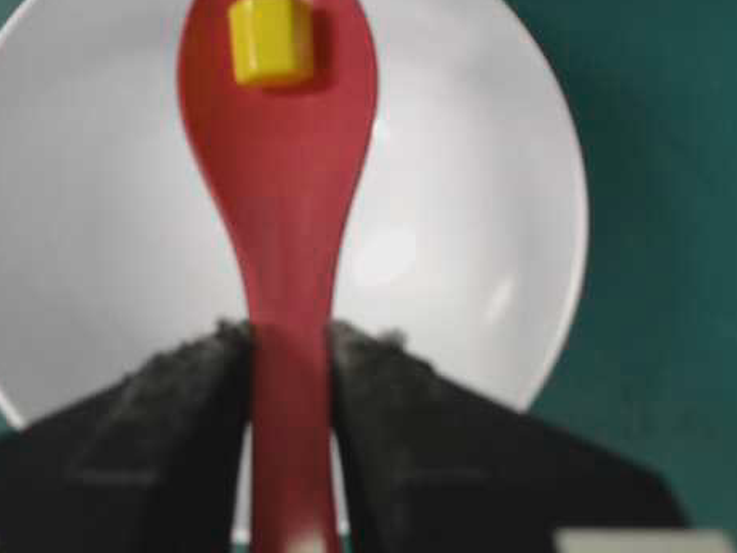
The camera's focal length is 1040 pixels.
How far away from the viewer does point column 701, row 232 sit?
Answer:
approximately 32.1 centimeters
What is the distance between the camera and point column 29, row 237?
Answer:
approximately 27.7 centimeters
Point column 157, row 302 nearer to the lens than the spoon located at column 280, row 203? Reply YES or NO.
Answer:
NO
